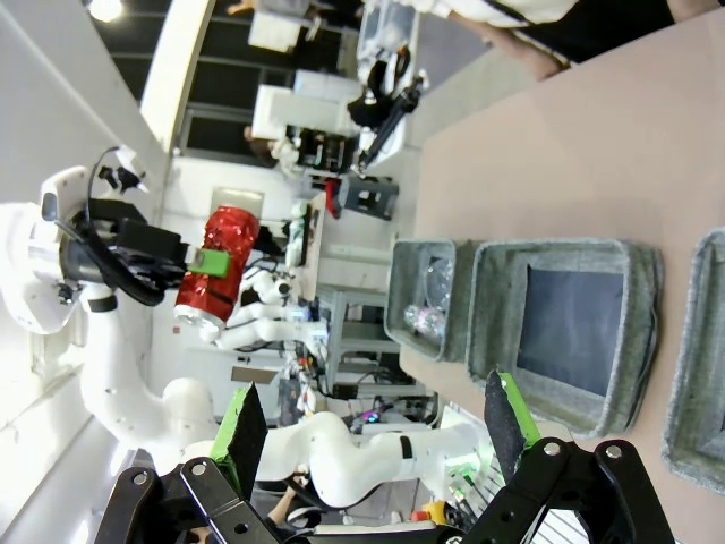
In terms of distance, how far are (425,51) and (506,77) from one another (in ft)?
4.976

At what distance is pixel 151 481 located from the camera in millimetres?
87

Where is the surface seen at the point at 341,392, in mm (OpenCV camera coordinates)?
(-110, 607, 2235)

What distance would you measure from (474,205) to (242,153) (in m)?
5.313

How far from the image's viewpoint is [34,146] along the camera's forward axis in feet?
6.108

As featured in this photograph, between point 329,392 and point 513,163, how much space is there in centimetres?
176.6

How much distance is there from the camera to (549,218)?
58.5cm

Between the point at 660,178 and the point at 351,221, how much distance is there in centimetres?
391.0

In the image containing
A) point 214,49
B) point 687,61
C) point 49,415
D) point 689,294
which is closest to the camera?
point 689,294

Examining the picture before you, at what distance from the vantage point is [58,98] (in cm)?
201.9

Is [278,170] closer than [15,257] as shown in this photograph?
No

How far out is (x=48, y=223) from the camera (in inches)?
13.41

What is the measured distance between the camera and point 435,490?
2.948 feet

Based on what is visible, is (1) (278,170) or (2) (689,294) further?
(1) (278,170)

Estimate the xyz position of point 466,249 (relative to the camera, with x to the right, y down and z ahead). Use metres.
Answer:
(0.179, -0.055, 0.696)

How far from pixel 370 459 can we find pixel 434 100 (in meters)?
2.999

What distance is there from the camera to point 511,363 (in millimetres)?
627

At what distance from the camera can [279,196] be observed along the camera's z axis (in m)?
5.663

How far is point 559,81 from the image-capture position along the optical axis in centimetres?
56.3

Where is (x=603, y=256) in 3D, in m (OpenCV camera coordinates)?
(0.308, -0.033, 0.469)

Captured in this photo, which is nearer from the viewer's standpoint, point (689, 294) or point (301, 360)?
point (689, 294)

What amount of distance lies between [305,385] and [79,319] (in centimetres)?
193.5

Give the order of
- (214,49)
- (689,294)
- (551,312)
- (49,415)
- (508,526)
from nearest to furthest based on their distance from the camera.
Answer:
(508,526) → (689,294) → (551,312) → (49,415) → (214,49)
